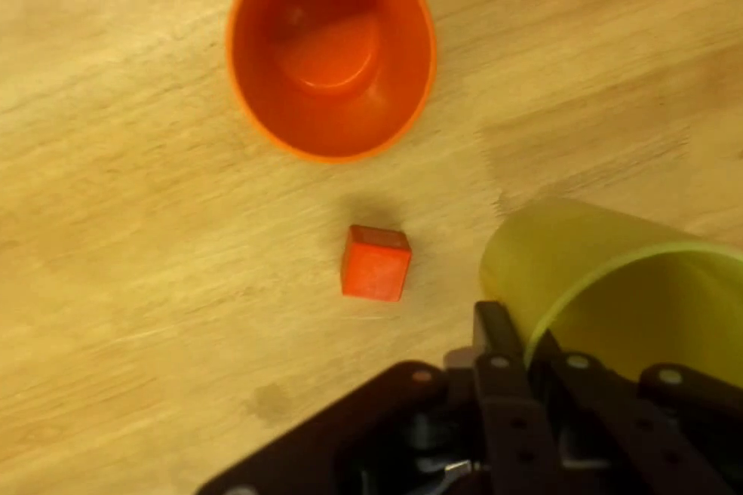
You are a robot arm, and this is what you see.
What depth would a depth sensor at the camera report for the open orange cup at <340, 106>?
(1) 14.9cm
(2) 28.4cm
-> (2) 28.4cm
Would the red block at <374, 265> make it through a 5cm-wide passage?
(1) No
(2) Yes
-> (2) Yes
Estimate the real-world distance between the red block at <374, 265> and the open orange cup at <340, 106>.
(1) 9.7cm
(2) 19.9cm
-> (1) 9.7cm
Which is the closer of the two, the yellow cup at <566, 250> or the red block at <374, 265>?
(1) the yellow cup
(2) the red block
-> (1) the yellow cup
